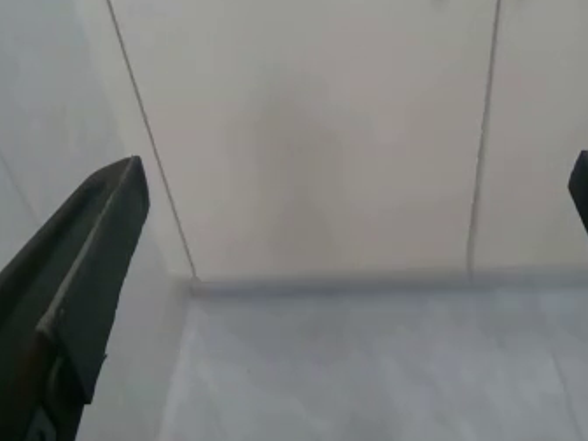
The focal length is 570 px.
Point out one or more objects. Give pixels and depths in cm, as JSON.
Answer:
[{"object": "cupboard doors", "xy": [504, 55], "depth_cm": 58.0}]

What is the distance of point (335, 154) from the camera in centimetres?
68.0

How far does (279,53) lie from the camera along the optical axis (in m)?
0.59

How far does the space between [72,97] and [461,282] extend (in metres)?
0.64

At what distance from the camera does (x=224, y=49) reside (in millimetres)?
597

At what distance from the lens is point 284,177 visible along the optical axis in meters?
0.71

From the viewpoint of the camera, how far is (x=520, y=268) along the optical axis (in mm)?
794

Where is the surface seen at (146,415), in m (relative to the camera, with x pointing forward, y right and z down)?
(0.757, -0.193, 0.254)

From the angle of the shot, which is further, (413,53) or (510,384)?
(510,384)

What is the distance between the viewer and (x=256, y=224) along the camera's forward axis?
0.77 m

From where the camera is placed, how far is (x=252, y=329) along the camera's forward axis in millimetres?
916

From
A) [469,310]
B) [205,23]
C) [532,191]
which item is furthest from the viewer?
[469,310]

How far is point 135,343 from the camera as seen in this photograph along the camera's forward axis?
0.74 m

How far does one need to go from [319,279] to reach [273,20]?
1.291 ft

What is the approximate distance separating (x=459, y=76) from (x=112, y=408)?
54.5 cm

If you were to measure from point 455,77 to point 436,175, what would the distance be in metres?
0.14

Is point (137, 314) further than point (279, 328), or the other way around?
point (279, 328)

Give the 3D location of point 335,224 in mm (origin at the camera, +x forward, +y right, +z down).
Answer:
(756, 55, 5)
